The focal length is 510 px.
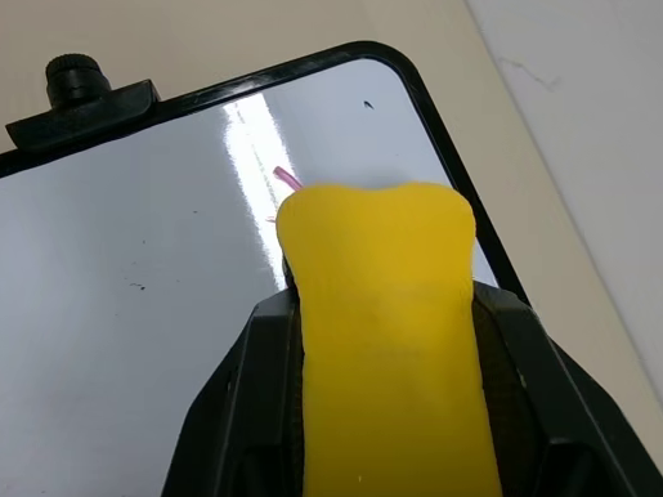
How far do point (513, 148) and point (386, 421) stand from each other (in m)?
0.088

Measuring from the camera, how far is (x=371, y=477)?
0.074 metres

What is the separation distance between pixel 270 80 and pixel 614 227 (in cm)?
9.8

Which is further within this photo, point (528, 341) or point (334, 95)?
point (334, 95)

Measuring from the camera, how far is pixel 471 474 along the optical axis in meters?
0.074

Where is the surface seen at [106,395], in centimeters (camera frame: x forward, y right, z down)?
(10.1, -4.5, 3.0)

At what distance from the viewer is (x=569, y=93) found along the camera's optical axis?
0.473 ft

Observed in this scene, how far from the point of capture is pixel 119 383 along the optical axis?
0.102 meters

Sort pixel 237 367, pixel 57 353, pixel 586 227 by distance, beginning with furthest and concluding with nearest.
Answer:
1. pixel 586 227
2. pixel 57 353
3. pixel 237 367

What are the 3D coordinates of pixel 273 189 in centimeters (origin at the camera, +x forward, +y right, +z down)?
(11.4, -1.3, -1.3)

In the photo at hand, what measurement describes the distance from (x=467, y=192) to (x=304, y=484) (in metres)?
0.075

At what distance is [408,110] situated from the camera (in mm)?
121

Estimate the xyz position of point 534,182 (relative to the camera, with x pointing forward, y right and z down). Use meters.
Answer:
(0.134, 0.054, -0.017)

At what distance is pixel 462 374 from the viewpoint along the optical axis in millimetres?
81

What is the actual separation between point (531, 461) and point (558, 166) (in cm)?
9.5

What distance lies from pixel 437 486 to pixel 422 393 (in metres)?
0.013

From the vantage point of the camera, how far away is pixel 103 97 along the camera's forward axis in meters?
0.110

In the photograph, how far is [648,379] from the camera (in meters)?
0.129

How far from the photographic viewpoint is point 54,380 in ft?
0.330

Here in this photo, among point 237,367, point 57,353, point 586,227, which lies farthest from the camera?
point 586,227

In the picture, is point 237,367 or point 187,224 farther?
point 187,224

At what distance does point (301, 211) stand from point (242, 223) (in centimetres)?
2.3
